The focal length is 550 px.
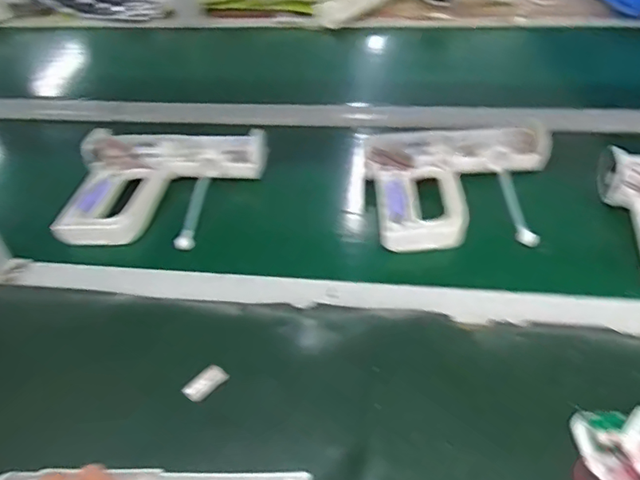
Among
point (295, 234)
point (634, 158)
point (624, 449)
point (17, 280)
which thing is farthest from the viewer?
point (295, 234)

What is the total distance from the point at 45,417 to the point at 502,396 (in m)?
0.386

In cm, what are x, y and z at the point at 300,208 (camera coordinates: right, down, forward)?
(-2.7, -4.4, 77.8)

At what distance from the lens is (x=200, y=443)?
1.516 feet

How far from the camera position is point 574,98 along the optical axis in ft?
3.416

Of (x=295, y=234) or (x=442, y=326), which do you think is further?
(x=295, y=234)

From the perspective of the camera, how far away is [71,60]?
8.043 ft

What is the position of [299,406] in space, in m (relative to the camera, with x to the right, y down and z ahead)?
(-0.018, 0.143, 0.465)

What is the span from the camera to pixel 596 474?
0.372m

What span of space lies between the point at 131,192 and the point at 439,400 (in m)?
0.417

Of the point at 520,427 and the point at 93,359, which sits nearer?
the point at 520,427

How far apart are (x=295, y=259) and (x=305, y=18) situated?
0.529 m

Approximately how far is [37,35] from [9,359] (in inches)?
40.69

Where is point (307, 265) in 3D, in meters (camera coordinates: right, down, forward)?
(-0.019, 0.038, 0.817)

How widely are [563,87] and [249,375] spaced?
0.855 m

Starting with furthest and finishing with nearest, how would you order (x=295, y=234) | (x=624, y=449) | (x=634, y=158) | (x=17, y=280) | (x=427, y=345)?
(x=295, y=234) > (x=634, y=158) > (x=17, y=280) > (x=427, y=345) > (x=624, y=449)

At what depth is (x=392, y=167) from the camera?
63.7cm

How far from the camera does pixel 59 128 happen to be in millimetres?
940

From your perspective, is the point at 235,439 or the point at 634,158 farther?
the point at 634,158

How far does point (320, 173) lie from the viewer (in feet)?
2.553

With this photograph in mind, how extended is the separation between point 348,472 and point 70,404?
0.256 meters

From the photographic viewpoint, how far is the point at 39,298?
0.488m

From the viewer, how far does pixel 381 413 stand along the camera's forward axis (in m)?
0.405
